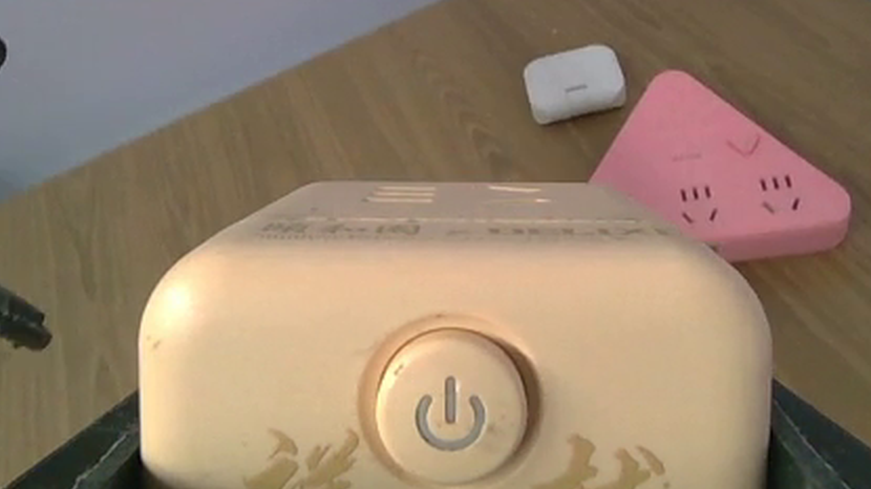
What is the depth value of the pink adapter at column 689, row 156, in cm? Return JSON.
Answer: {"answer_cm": 45.6}
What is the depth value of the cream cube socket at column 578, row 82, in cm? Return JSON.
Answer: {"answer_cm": 55.8}
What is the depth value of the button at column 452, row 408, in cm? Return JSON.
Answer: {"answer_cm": 7.0}
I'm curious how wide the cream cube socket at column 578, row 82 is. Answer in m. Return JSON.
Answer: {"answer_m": 0.065}
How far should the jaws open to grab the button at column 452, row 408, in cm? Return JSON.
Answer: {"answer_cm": 1.3}
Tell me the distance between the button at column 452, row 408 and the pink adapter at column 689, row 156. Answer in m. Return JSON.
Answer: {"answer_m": 0.409}
